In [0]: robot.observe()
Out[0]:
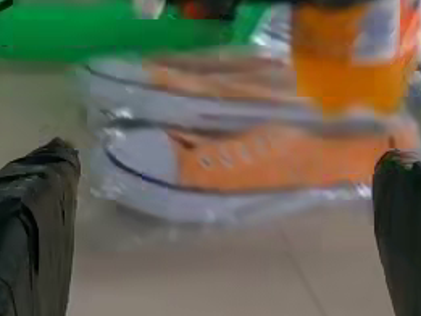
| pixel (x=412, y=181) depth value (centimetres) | 8.9 |
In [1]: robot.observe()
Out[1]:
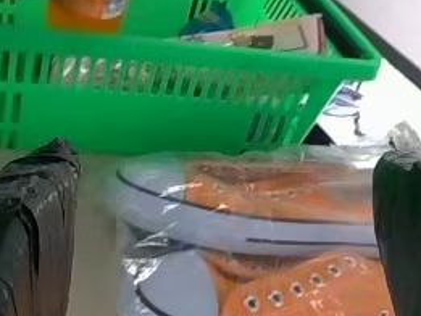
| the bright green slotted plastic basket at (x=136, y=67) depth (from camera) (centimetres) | 50.3 |
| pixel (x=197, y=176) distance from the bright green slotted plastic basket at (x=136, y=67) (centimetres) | 12.0 |
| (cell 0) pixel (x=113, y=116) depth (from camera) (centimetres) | 45.3 |
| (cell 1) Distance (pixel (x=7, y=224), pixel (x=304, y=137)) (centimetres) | 61.3 |
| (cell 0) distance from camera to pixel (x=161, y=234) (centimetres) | 43.5 |
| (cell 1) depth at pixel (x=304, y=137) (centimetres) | 67.0 |
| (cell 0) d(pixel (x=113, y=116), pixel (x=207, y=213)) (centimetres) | 9.6 |
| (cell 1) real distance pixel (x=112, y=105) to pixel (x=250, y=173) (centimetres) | 13.8 |
